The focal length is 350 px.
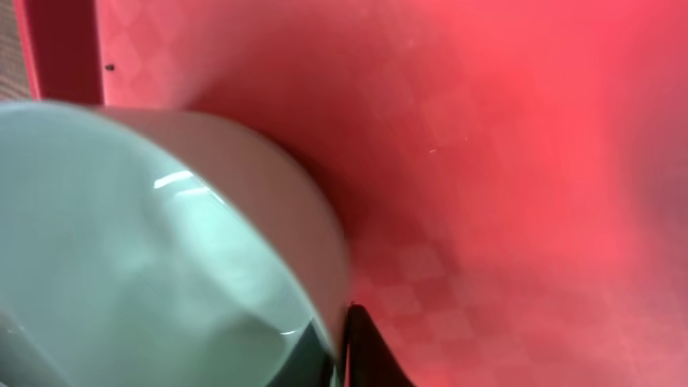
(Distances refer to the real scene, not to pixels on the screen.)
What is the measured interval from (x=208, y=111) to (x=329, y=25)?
4.9 centimetres

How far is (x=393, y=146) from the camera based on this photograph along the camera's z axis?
0.308ft

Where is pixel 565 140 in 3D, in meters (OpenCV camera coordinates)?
(0.051, -0.012, 0.079)

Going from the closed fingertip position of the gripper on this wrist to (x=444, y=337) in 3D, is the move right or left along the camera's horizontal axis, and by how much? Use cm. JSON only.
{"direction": "right", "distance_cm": 3.4}

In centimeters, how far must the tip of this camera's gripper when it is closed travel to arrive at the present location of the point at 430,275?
3.1

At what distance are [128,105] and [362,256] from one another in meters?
0.099

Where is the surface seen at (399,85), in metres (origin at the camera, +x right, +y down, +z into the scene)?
(0.015, -0.027, 0.087)

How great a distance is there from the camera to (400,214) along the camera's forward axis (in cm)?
10.1

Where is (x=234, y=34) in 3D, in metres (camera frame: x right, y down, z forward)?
(-0.030, -0.045, 0.098)

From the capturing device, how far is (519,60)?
7.6 centimetres

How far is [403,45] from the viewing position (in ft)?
0.273

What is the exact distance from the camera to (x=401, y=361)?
0.124m

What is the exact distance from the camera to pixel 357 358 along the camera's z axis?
0.212ft

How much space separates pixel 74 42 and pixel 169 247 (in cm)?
7.5

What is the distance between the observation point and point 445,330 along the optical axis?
0.365 ft

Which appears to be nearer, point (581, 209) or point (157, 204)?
point (581, 209)

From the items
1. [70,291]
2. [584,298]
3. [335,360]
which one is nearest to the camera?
[335,360]

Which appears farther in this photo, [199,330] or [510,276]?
[199,330]

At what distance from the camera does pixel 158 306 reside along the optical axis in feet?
0.425

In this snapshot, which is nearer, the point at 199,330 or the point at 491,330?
the point at 491,330

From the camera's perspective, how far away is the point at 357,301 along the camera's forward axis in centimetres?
12.0

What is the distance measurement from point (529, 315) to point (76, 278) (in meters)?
0.146

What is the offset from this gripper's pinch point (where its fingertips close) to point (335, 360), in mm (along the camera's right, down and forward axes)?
(-1, -1, -26)

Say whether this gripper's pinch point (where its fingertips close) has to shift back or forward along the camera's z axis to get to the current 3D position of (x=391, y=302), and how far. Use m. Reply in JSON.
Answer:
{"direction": "forward", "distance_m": 0.020}

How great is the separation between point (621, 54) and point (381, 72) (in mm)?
50

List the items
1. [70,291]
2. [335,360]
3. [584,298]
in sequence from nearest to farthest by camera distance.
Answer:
[335,360]
[584,298]
[70,291]

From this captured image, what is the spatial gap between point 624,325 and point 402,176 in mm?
69
